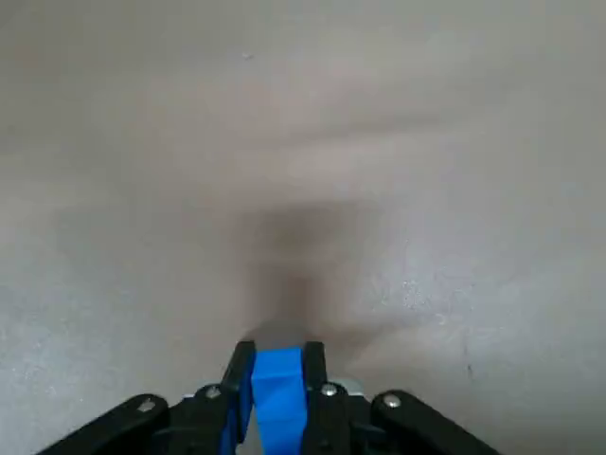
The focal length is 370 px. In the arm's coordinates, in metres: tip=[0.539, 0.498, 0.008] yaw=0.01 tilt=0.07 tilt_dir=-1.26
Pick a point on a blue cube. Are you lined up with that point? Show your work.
Blue cube: pixel (279, 403)
Going straight down, the gripper lands at: (284, 357)
Gap right in the image ≈ -0.001 m
Gap up in the image ≈ -0.002 m
Image right, in the arm's axes = (cos(yaw), sin(yaw)) = (cos(0.01), sin(0.01)) = (1.000, 0.010)
Image up, in the arm's axes = (-sin(yaw), cos(yaw)) = (-0.010, 1.000)
Move = gap right · image right + gap up · image up = -0.001 · (1.000, 0.010) + (-0.002) · (-0.010, 1.000) = (-0.001, -0.002) m
Goal = tip + move = (0.539, 0.498) + (-0.001, -0.002) = (0.538, 0.496) m
Distance to move = √((-0.001)² + (-0.002)²) = 0.002 m
Lined up (within 0.02 m)? 0.002 < 0.02, so yes
